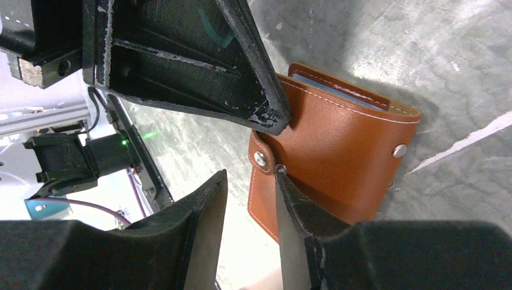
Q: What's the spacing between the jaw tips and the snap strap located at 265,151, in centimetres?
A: The gap is 1.7 centimetres.
